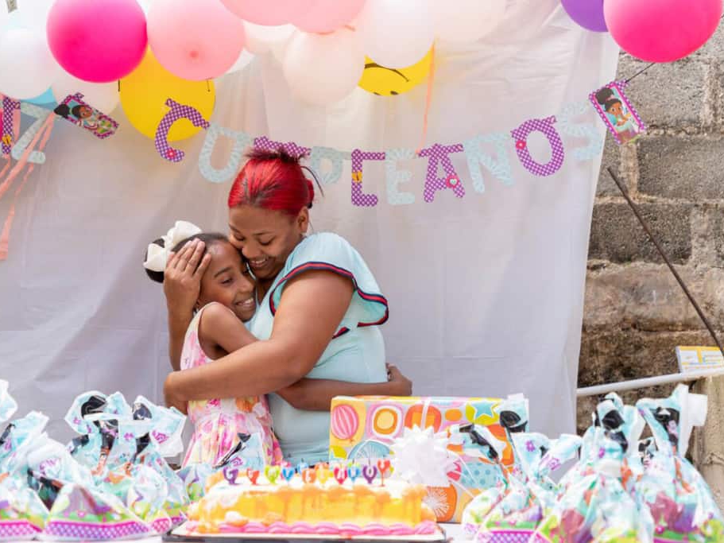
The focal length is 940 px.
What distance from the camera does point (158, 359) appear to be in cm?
257

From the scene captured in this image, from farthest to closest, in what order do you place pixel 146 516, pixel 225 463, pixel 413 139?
pixel 413 139 → pixel 225 463 → pixel 146 516

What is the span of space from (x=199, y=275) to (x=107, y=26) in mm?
595

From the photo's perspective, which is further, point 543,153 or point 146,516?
point 543,153

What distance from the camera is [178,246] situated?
90.7 inches

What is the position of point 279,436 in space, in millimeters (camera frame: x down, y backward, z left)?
(364, -2076, 182)

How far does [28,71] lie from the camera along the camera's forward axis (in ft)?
7.22

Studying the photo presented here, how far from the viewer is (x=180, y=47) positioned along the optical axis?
2043 millimetres

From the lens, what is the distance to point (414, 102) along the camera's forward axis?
2.43m

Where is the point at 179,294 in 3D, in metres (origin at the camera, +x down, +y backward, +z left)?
(0.05, -2.24, 0.43)

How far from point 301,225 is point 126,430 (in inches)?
38.3

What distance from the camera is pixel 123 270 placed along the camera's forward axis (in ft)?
8.34

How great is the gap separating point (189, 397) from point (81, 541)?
2.42 feet

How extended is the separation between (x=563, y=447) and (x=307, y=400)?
906 mm

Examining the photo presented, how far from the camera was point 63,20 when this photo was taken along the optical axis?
203 centimetres

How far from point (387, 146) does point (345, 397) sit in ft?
3.32

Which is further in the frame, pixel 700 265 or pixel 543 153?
pixel 700 265

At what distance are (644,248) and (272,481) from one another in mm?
1818

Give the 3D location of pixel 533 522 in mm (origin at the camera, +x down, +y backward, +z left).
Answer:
(309, -1165, -211)

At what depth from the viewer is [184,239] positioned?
2319 millimetres

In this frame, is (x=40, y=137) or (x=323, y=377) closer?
(x=323, y=377)

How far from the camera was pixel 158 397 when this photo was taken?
2.55 meters

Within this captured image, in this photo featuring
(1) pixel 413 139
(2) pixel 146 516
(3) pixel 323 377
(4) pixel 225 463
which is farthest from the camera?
(1) pixel 413 139
